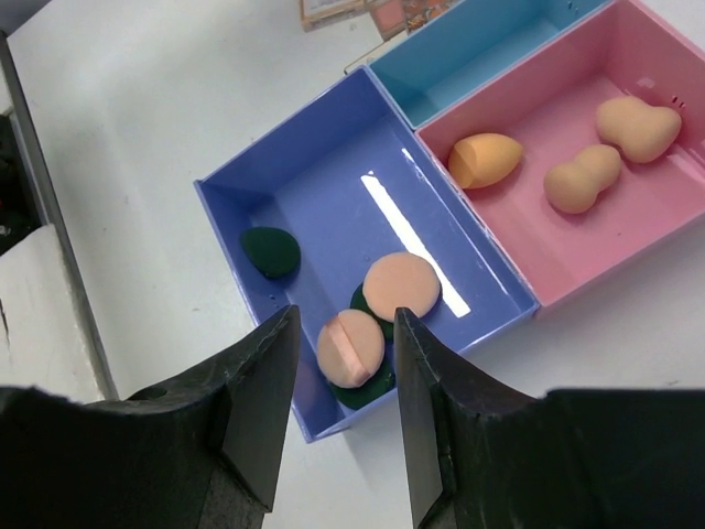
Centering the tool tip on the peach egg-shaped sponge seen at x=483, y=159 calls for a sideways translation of nine centimetres to the right.
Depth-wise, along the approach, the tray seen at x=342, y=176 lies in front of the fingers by twenty-three centimetres.
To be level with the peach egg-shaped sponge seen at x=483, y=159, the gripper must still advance eighteen centimetres.
